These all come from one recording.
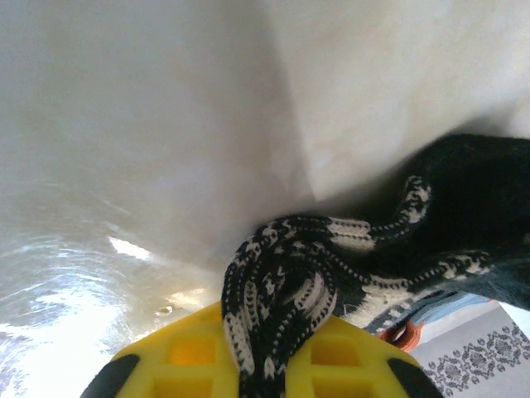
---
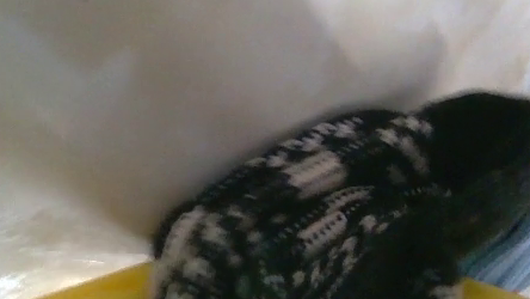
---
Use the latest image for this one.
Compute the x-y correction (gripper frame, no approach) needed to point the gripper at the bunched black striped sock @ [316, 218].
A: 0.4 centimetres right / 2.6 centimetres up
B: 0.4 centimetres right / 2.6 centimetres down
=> A: 0.4 centimetres right / 2.6 centimetres up
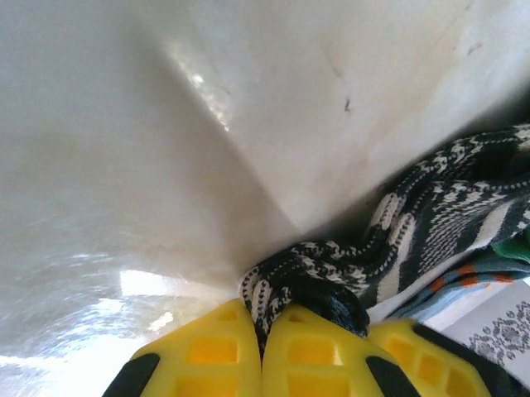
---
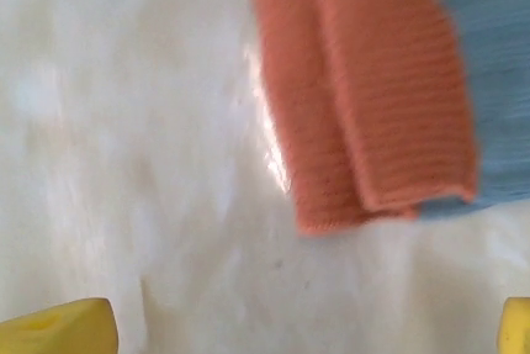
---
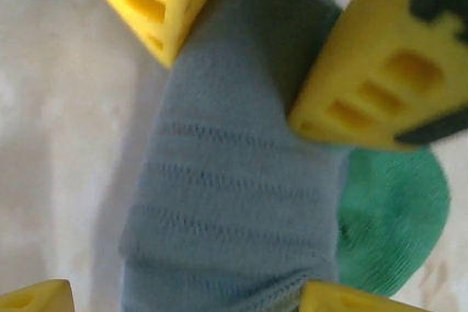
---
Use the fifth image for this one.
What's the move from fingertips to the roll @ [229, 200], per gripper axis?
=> 1.0 centimetres right / 1.7 centimetres up / 1.3 centimetres forward
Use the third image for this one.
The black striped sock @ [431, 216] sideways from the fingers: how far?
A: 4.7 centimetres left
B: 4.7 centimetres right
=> B: 4.7 centimetres right
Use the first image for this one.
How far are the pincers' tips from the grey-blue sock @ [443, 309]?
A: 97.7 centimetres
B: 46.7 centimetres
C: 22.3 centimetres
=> C: 22.3 centimetres
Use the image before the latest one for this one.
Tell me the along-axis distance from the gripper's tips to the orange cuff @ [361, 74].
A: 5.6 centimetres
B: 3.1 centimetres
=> A: 5.6 centimetres
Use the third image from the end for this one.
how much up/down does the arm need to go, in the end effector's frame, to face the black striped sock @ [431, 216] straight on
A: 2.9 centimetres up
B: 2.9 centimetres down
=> A: 2.9 centimetres up
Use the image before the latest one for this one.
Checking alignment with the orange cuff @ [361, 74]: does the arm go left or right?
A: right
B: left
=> A: right
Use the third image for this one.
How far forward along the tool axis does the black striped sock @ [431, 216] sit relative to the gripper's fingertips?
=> 1.0 centimetres
